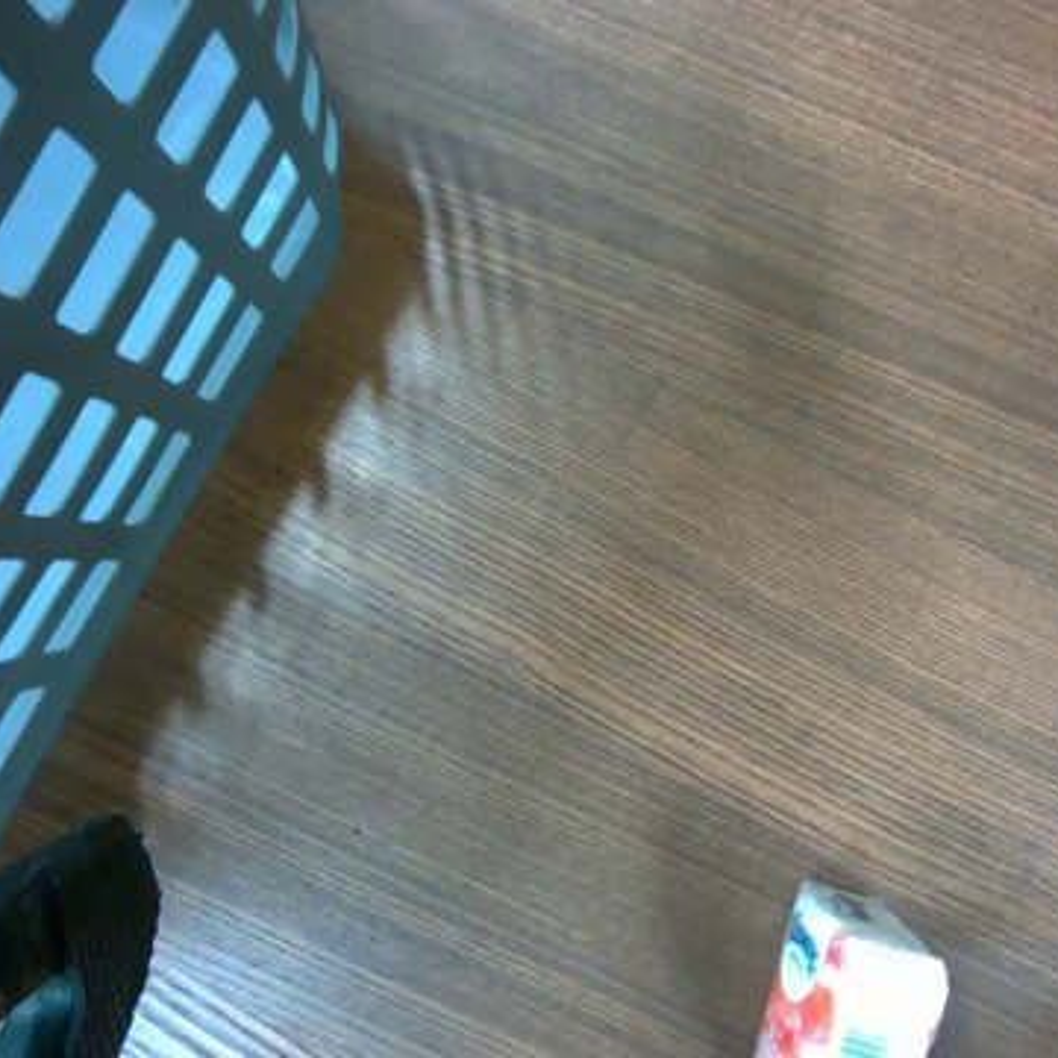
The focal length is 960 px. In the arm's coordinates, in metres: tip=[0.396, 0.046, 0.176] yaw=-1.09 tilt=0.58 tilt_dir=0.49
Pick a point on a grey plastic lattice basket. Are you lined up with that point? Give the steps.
Grey plastic lattice basket: pixel (19, 224)
Going straight down, the gripper lands at: (633, 726)
Error right in the picture ≈ -0.094 m
Error up in the picture ≈ 0.085 m
Picture right, in the arm's axes = (cos(yaw), sin(yaw)) = (cos(-1.09), sin(-1.09)) = (0.462, -0.887)
Picture up, in the arm's axes = (-sin(yaw), cos(yaw)) = (0.887, 0.462)
Move = error right * picture right + error up * picture up = -0.094 * (0.462, -0.887) + 0.085 * (0.887, 0.462) = (0.032, 0.123) m
Target = tip + move = (0.396, 0.046) + (0.032, 0.123) = (0.428, 0.169) m
Distance to move = sqrt(0.032^2 + 0.123^2) = 0.127 m
Lined up (within 0.02 m)? 0.127 >= 0.02, so no
